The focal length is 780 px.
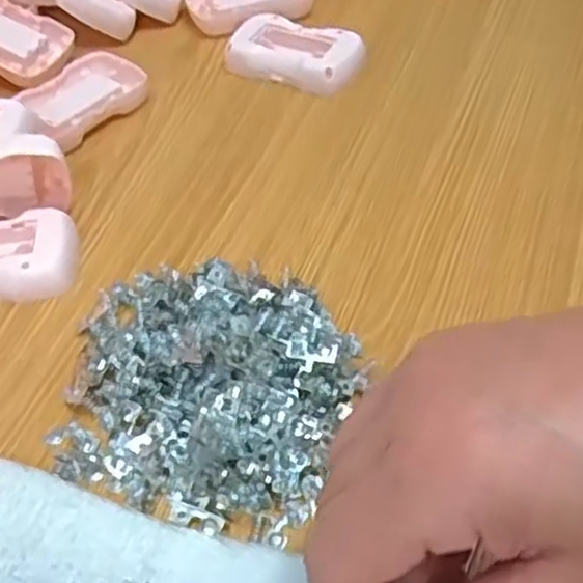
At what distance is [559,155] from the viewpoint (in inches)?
17.42

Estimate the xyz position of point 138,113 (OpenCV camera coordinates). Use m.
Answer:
(-0.096, -0.112, 0.496)

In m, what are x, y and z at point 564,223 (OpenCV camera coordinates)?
(0.142, -0.035, 0.406)

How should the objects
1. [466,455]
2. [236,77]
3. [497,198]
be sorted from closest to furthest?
1. [466,455]
2. [497,198]
3. [236,77]

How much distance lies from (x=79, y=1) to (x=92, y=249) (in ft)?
0.70

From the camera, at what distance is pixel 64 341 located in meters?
0.37

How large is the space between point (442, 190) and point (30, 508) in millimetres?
265

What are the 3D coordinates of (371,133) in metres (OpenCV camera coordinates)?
(0.049, -0.095, 0.473)

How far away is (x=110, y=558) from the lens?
0.939 ft

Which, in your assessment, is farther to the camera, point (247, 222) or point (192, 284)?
point (247, 222)

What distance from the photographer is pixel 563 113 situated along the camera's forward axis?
1.547 feet

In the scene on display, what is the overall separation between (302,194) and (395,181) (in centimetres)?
5.3

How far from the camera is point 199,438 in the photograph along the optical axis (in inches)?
12.29

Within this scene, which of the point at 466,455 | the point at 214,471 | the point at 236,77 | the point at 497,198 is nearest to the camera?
the point at 466,455

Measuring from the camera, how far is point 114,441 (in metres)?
0.33

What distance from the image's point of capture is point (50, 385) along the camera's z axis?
35.6 cm

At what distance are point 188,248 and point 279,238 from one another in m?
0.05

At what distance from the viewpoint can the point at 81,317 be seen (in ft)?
1.24

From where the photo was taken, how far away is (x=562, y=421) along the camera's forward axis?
0.568 ft

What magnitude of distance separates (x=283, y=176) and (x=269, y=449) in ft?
0.64

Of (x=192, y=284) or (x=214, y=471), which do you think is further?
(x=192, y=284)

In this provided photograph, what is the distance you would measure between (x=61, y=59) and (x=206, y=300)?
26.3cm

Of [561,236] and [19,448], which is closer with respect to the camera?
[19,448]
